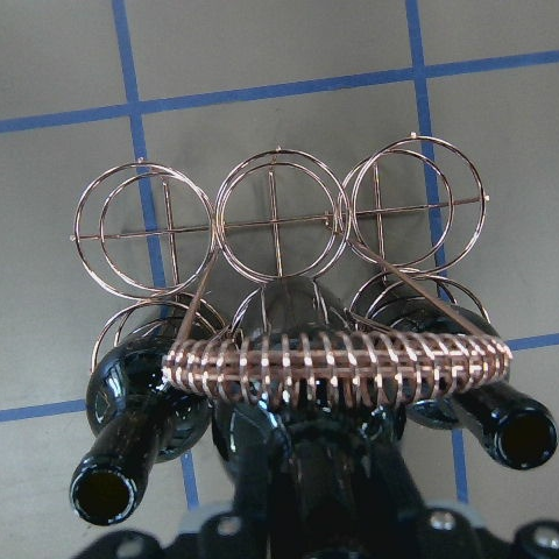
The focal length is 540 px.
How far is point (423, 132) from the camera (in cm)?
44.8
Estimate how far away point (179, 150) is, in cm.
44.2
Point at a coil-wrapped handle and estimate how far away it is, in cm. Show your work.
Location: (340, 355)
Edge pixels: (163, 372), (509, 367)
Apparent span = √((509 - 163)² + (372 - 367)²) = 346 px
Real span ≈ 9.3 cm
Distance = focal length × real span / apparent span = 540 × 9.3 / 346 = 14.5 cm
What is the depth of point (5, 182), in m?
0.439
